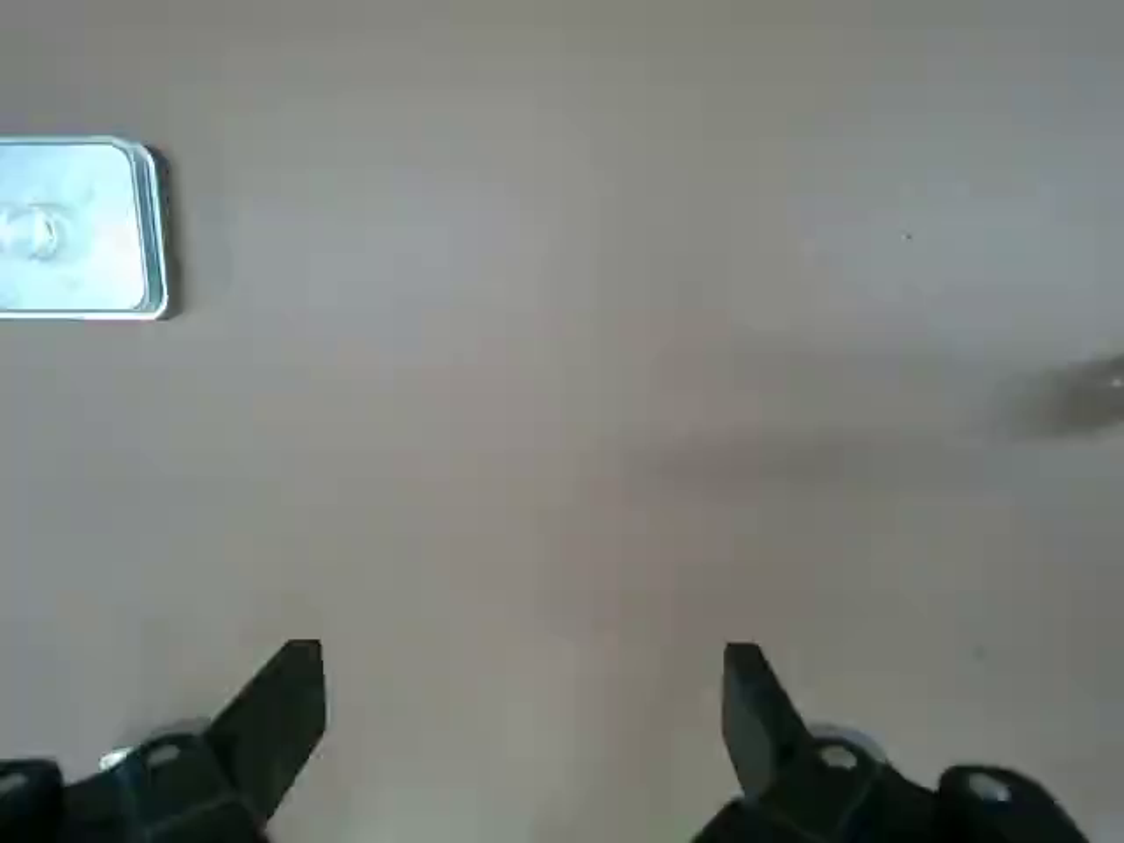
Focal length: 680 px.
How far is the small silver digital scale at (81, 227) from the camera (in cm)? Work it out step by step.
Actual size ≈ 15.8 cm
Edge pixels: (86, 137), (86, 318)
Size in the image = 318 − 137 = 181 px
Depth = focal length × actual size ÷ size in the image = 680 × 15.8 ÷ 181 = 59.4 cm
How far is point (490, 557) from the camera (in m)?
0.662
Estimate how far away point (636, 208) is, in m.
0.595
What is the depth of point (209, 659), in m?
0.693
